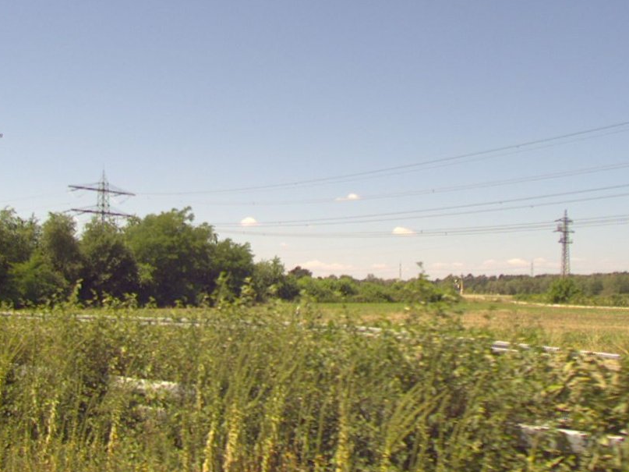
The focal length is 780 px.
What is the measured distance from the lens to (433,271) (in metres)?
4.61

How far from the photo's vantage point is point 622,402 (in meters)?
3.82

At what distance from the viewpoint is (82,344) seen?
19.3ft

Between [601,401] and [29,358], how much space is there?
15.9ft

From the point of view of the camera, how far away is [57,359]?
21.8ft

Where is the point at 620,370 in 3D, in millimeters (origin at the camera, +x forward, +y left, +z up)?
(4002, -1509, -658)

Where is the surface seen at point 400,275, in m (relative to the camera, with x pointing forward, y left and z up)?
(4.66, -0.50, -0.23)

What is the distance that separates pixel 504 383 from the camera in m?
3.91

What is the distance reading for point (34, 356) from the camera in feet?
21.8

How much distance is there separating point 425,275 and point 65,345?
3.12 m

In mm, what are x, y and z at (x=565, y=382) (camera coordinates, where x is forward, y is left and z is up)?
(3959, -1235, -711)

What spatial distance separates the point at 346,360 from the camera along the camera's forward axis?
445 cm

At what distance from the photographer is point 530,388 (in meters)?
3.60

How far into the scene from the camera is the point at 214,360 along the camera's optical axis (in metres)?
5.65
